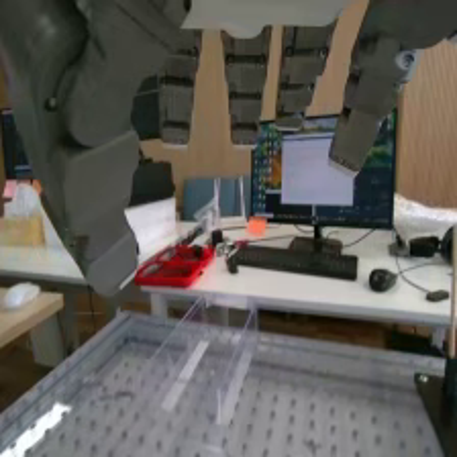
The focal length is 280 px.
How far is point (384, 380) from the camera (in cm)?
40.1
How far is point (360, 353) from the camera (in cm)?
45.3
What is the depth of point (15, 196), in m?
1.425
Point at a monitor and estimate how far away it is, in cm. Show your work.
Location: (294, 180)
Edge pixels: (251, 170), (394, 170)
Size in pixels = 394 - 251 = 143 px
Physical size: about 53.9 cm
Distance = focal length * physical size / size in pixels = 280 * 53.9 / 143 = 105.5 cm
